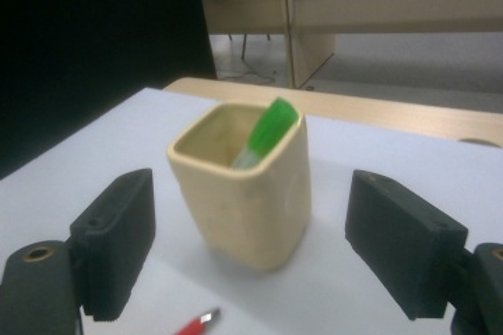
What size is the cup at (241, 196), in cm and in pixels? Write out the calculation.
Actual size ≈ 13.6 cm
Edges: (233, 101), (247, 266)
Size in the image = sqrt((247 - 233)^2 + (266 - 101)^2) = 166 px
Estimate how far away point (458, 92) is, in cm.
151.2
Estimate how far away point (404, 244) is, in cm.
7.5
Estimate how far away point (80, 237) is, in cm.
6.6
